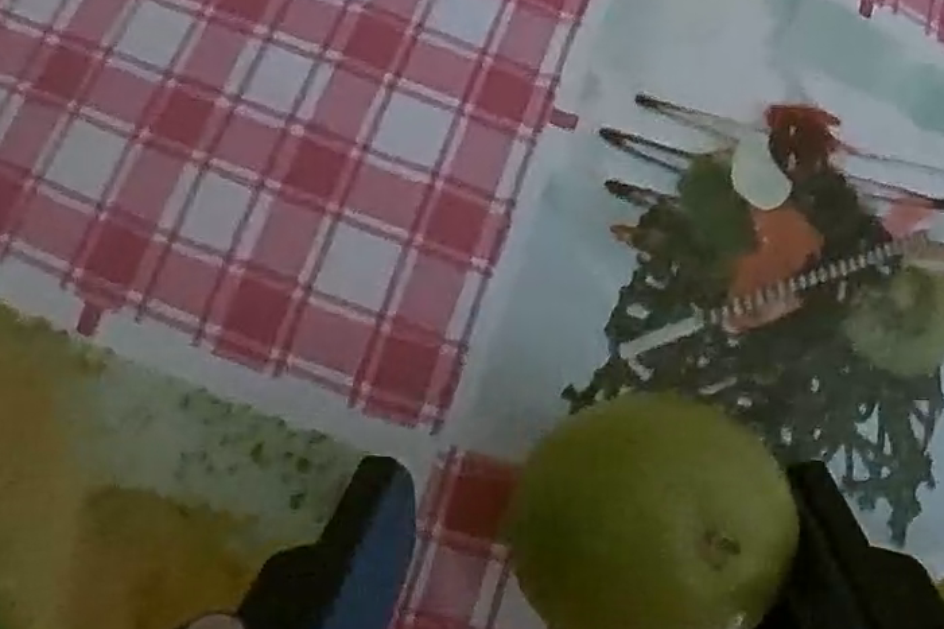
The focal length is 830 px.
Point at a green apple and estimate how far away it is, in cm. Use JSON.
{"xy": [657, 530], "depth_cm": 10.0}
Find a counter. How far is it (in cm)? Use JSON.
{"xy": [247, 11], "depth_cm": 14.0}
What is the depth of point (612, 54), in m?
0.161
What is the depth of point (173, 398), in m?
0.121
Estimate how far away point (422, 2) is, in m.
0.151
